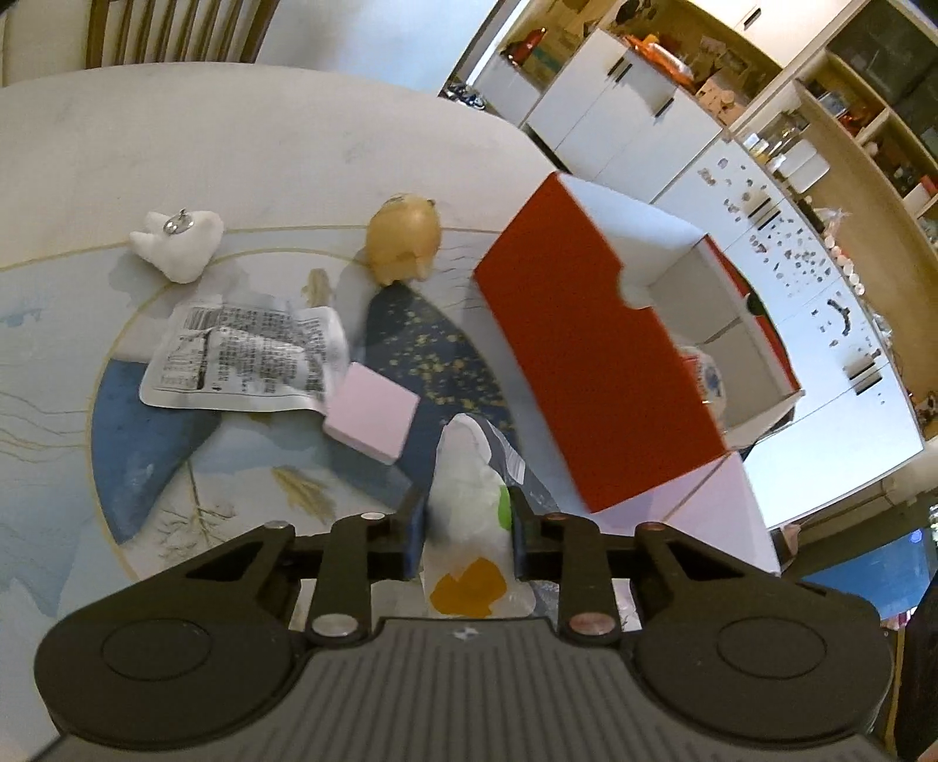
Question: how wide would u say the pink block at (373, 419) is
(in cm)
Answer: 4.3 cm

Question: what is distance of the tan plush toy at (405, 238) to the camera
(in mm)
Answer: 259 mm

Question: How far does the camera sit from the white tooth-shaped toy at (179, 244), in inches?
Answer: 7.7 in

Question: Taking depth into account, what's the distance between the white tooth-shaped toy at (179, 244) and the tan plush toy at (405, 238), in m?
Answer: 0.136 m

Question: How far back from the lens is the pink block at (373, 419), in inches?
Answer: 8.7 in

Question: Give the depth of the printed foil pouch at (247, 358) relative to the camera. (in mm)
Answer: 194 mm

